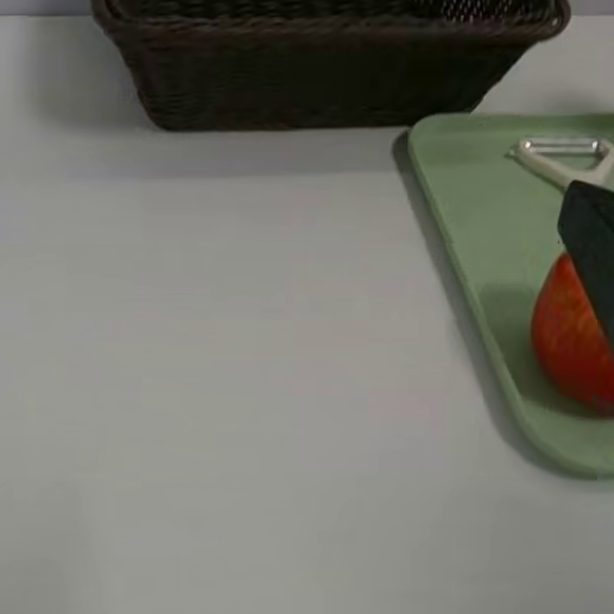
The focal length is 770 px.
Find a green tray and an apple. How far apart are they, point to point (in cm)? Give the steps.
Green tray: pixel (494, 204), depth ≈ 47.6 cm
Apple: pixel (574, 353), depth ≈ 34.2 cm
Difference in the image plane ≈ 7.0 cm
Depth difference = 47.6 − 34.2 = 13.4 cm
Total distance = √(difference in the image plane² + depth difference²) = √(7.0² + 13.4²) = 15.1 cm
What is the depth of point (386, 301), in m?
0.421
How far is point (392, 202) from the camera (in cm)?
48.0
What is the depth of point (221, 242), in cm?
44.9
